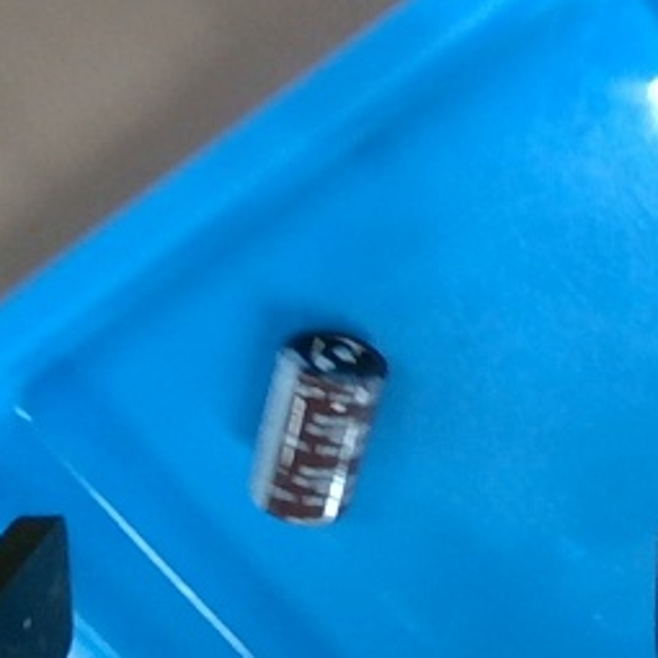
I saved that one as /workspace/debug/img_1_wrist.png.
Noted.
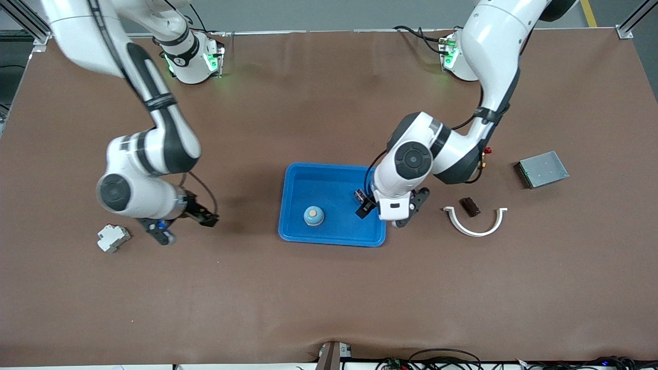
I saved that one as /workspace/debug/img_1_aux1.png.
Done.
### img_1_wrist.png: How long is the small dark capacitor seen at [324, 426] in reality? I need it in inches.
Around 2.1 in.

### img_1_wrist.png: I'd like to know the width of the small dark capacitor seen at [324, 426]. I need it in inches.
Around 1.1 in.

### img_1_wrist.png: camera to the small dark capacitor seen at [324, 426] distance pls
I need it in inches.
Around 10.3 in.

